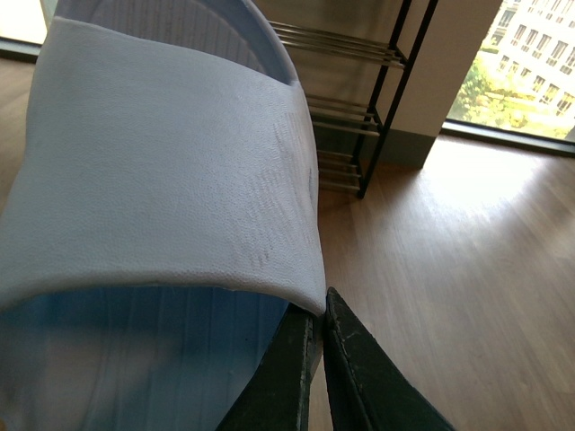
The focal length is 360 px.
[request] Estimate, in the real 3D scene, the distance from the held slide near 161,180 to the surface at 324,319.
[reply] They're about 0.048 m apart.
[request] Checking: how far is the surface at 57,149 from my camera right now?
[reply] That's 0.081 m.
[request] what is distance of the held slide near 161,180 to the camera
[reply] The depth is 0.076 m.
[request] Verify: the surface at 432,254 has smaller depth from the camera than the surface at 302,365.
[reply] no
[request] Guess how far the surface at 324,319 is from the lens.
[reply] The camera is 0.083 m from the surface at 324,319.
